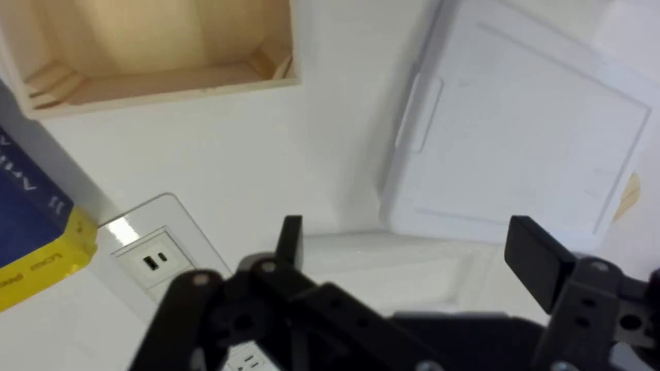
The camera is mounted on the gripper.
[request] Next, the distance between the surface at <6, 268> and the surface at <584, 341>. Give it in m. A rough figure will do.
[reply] 0.26 m.
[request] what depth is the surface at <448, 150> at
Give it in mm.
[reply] 332 mm.
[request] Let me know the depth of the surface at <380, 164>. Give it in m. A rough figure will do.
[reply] 0.33 m.
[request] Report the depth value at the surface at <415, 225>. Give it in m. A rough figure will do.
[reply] 0.34 m.
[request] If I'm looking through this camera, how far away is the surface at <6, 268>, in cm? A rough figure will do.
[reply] 21 cm.
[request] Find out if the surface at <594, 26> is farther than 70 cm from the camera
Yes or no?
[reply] No.
